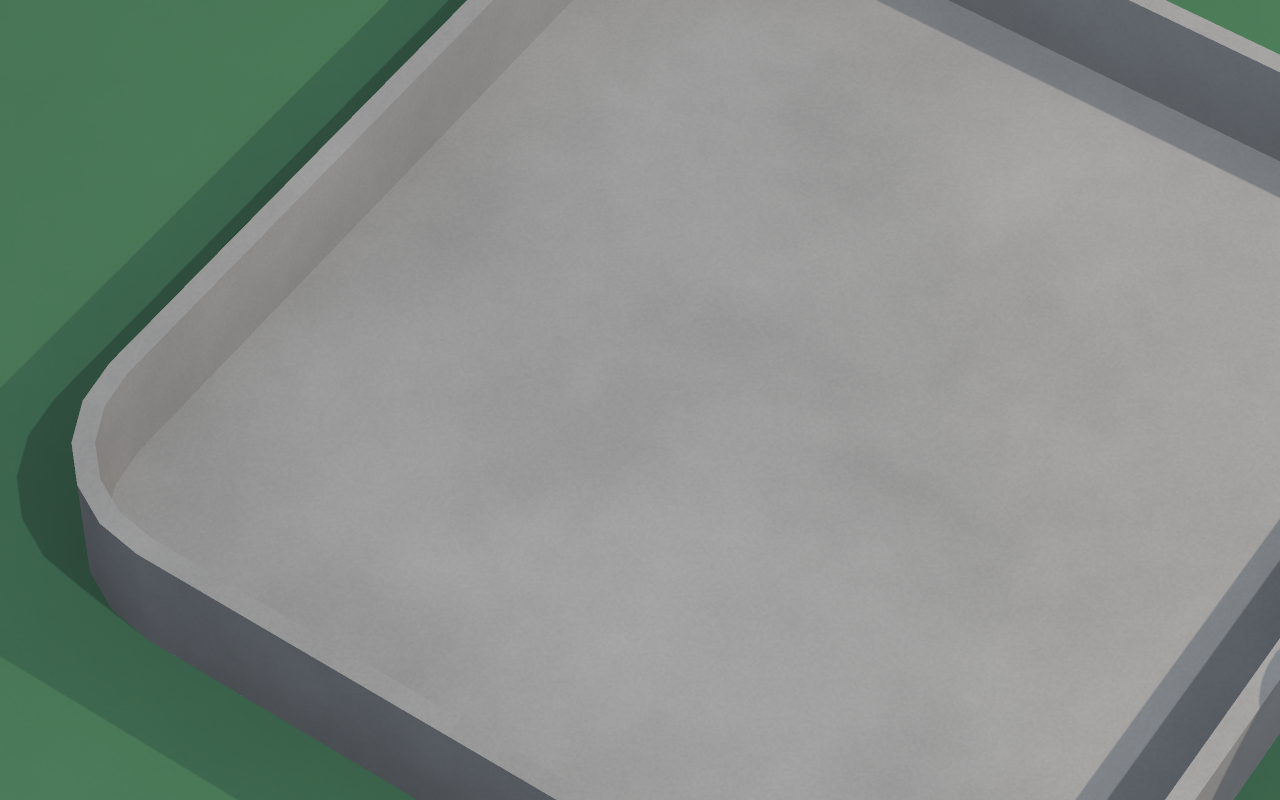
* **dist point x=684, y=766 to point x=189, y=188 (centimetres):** 19.0
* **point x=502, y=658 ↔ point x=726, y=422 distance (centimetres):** 7.7
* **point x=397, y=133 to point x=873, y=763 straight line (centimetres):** 18.4
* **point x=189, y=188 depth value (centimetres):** 91.2
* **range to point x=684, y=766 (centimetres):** 81.5
